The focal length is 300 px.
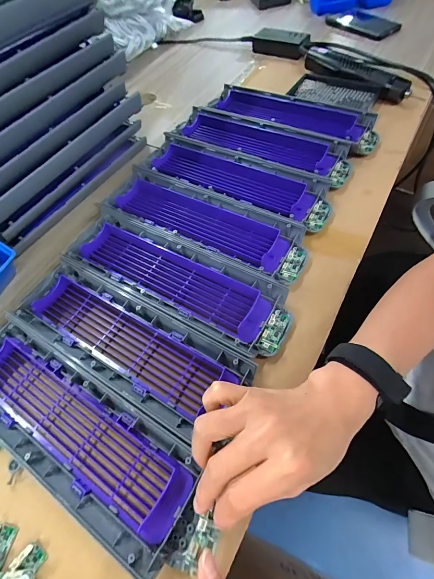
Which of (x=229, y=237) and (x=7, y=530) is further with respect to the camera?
(x=229, y=237)

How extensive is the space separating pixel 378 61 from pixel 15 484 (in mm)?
957

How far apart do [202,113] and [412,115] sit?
13.76 inches

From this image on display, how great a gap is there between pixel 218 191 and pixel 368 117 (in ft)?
0.902

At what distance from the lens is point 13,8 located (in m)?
0.425

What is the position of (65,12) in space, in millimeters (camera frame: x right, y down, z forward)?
(-207, -379, 412)

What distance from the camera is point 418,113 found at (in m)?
0.503

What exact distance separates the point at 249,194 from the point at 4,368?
354 millimetres

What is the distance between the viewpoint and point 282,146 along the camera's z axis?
459 mm

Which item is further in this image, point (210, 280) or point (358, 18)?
point (358, 18)

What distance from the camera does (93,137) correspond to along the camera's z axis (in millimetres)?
425

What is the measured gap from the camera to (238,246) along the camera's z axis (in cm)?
36.7

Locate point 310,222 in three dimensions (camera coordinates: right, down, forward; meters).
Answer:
(0.117, -0.083, 0.377)

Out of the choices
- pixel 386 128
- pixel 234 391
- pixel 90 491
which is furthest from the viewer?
pixel 386 128

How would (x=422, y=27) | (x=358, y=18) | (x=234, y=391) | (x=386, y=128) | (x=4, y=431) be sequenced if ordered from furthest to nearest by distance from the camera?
(x=358, y=18), (x=422, y=27), (x=386, y=128), (x=4, y=431), (x=234, y=391)

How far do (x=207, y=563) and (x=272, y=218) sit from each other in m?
0.322

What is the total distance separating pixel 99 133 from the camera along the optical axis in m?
0.429

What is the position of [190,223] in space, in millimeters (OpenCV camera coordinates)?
(-36, -87, 398)

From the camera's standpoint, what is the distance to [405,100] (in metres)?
0.516

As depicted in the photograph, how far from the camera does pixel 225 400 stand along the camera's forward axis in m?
0.217

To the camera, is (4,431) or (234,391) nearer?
(234,391)

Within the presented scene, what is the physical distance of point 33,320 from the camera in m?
0.332

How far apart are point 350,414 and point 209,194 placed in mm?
302
